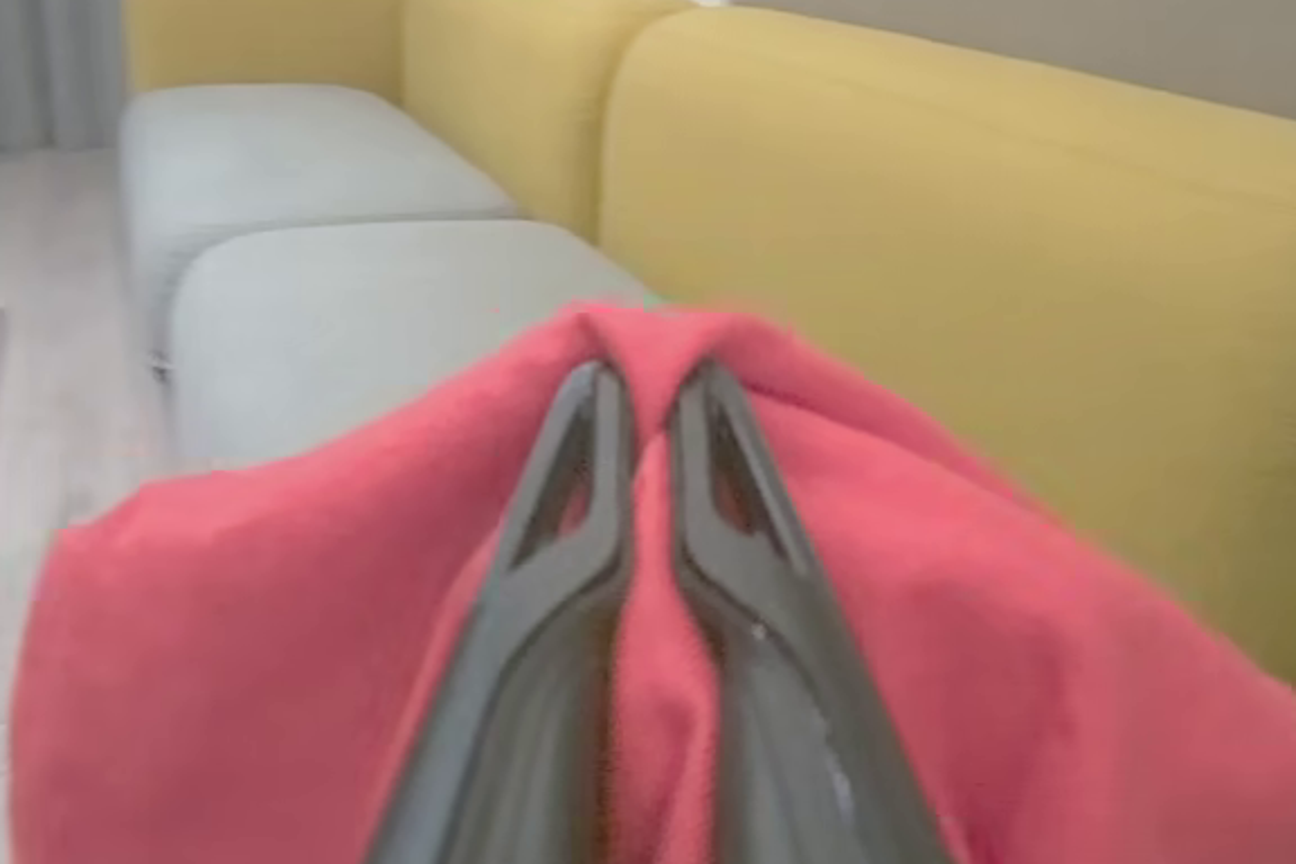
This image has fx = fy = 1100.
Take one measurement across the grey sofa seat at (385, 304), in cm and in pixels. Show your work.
Actual span: about 55.3 cm
Endpoints: (176, 375), (579, 240)
Span in pixels = sqrt((579 - 176)^2 + (375 - 240)^2) = 425 px
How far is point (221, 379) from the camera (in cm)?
112.4
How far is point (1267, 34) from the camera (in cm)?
102.6
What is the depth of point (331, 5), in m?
2.619
